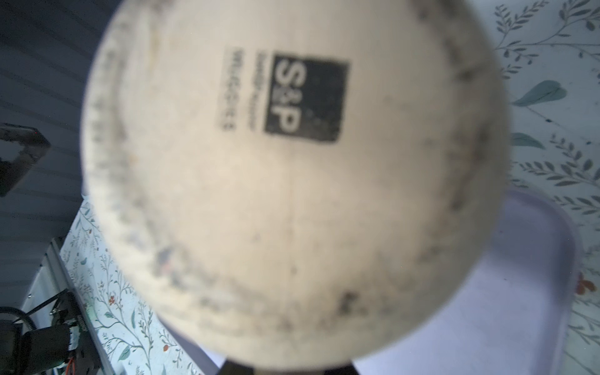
Prompt: At what distance from the camera does pixel [54, 161] appear? Spell it out.
Response: Fifty-one centimetres.

Prompt: Estimate the camera's range to pixel [385, 358]. Spell it out.
Response: Seventeen centimetres.

Prompt: Say the depth of pixel [80, 188]. Spell it out.
Response: Fifty-seven centimetres.

Prompt: At what distance from the camera does pixel [481, 356] appear? Spell it out.
Response: Fifteen centimetres.

Prompt: Tell me how far into the scene pixel [517, 27] sits, measured from the camera. Spell it out.
Response: Nineteen centimetres.

Prompt: depth from camera for pixel [94, 348]
Spell it out.
Response: Thirty-six centimetres.

